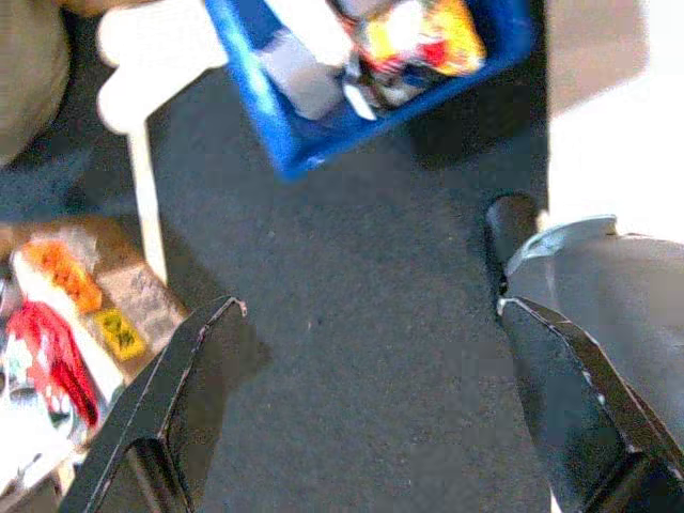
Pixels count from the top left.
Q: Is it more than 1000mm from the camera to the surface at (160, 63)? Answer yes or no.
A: no
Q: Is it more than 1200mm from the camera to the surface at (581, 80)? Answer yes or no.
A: no
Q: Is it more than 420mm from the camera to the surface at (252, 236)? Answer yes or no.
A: yes
